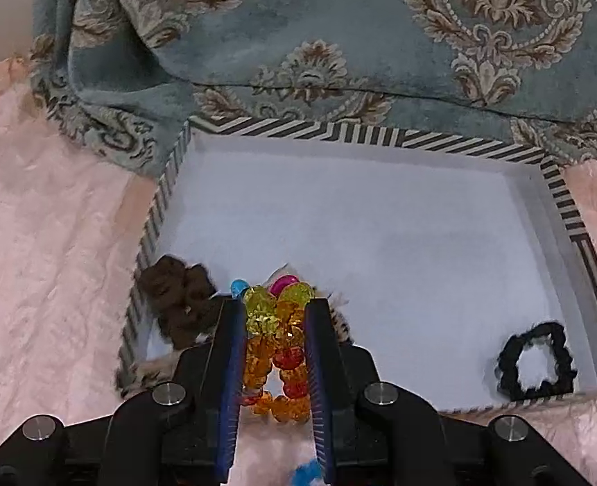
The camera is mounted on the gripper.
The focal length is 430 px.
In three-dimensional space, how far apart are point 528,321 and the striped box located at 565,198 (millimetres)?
Somewhere around 119 millimetres.
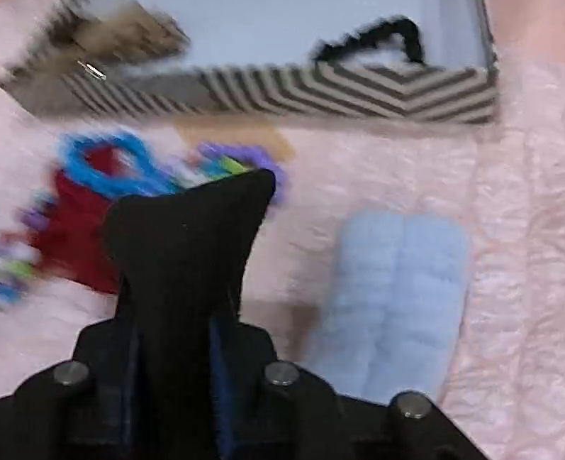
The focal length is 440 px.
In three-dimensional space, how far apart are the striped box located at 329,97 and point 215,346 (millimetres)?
Somewhere around 146 millimetres.
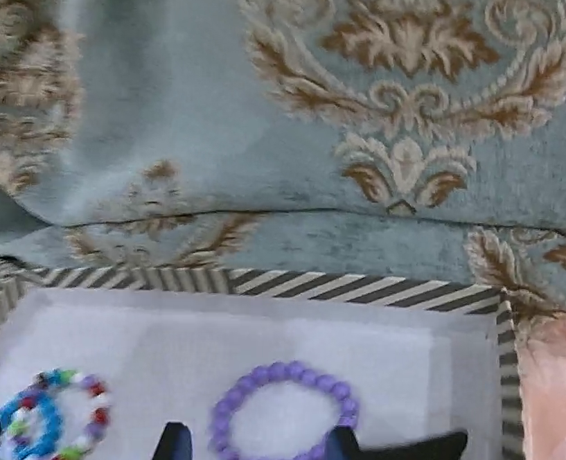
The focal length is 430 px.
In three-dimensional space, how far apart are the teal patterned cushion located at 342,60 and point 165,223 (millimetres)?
Somewhere around 164 millimetres.
